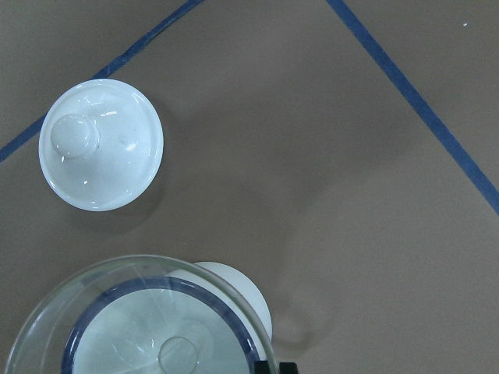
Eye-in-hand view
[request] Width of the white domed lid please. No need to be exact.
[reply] roughly 10 cm
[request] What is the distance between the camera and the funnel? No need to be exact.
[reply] roughly 19 cm
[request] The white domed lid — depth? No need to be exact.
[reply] roughly 27 cm
